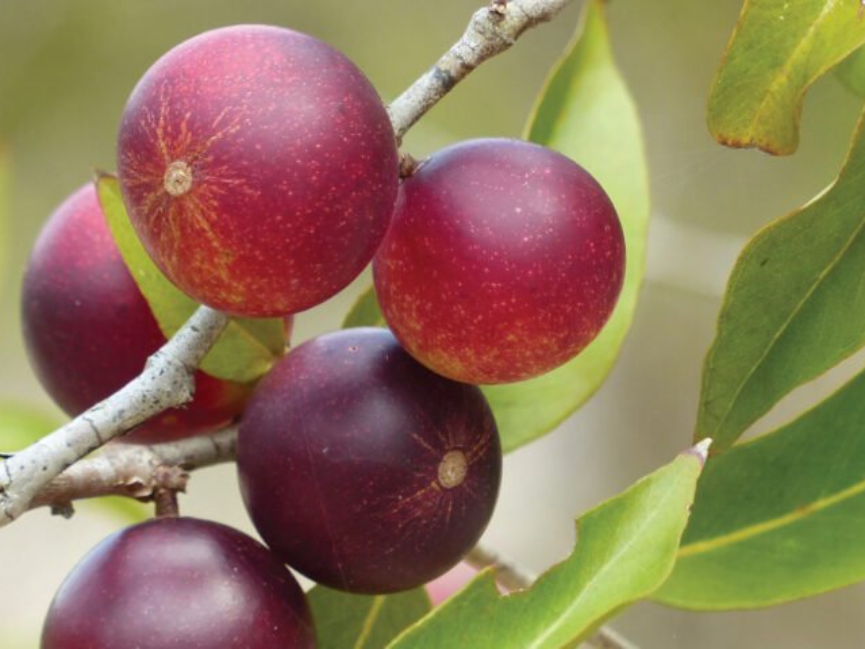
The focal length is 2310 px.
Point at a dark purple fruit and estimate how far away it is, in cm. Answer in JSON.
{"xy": [258, 169], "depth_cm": 19.0}
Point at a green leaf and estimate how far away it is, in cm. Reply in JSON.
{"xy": [862, 239], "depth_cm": 21.7}
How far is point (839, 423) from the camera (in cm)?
24.0
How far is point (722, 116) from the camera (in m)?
0.203
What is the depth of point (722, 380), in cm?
21.2
